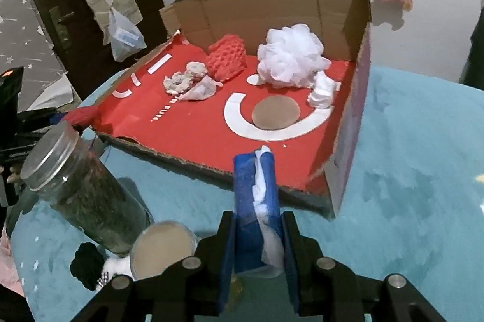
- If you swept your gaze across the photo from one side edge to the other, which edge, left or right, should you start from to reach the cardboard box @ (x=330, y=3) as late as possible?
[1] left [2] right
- [1] left
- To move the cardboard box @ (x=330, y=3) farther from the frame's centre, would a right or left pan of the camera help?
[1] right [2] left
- [2] left
